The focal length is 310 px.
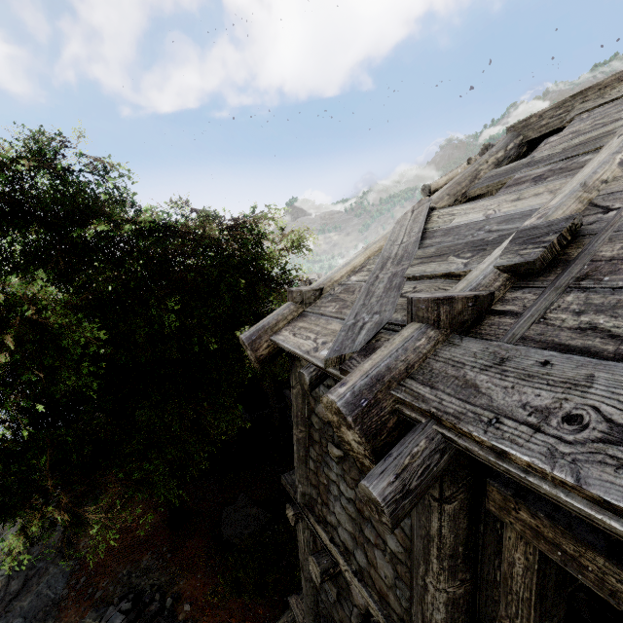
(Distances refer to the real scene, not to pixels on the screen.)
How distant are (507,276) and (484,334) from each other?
1.87 feet

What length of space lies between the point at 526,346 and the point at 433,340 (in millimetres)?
506

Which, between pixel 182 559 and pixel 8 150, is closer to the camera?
pixel 8 150

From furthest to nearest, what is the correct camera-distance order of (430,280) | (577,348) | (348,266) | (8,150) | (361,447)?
(8,150) → (348,266) → (430,280) → (361,447) → (577,348)

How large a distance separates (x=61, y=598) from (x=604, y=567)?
1557cm

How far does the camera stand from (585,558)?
5.13ft

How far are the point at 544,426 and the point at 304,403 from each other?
359 centimetres

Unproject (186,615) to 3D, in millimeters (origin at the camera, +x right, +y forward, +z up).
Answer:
(-3514, 8750, -8545)

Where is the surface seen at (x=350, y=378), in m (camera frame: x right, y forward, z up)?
(0.25, 1.97, -0.42)

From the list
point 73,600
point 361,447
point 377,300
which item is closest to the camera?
point 361,447

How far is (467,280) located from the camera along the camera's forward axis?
7.49 ft

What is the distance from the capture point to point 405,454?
1505mm

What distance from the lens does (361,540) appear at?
354 centimetres

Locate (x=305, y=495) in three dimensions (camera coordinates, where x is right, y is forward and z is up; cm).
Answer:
(-10, 483, -286)

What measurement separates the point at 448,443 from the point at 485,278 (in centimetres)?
127

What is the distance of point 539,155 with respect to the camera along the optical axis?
418 centimetres

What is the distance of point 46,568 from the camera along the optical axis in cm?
1144

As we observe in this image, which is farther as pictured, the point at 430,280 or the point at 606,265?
the point at 430,280

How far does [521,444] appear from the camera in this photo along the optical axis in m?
1.20

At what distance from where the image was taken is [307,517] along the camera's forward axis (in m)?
4.67

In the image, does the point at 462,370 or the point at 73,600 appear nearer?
the point at 462,370

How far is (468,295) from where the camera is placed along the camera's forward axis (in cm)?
197

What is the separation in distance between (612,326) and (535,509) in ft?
3.64
